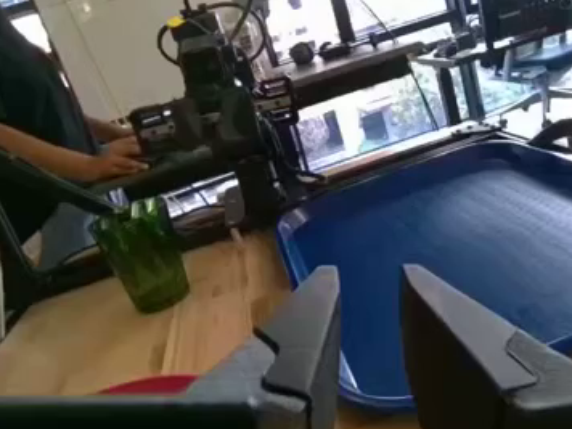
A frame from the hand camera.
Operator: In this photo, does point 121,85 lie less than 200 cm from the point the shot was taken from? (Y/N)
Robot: N
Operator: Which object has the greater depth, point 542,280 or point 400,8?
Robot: point 400,8
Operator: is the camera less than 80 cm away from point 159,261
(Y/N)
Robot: Y
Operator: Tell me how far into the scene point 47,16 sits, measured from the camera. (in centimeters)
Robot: 311
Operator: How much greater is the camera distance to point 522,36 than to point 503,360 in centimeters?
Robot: 224
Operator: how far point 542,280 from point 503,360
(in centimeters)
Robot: 41
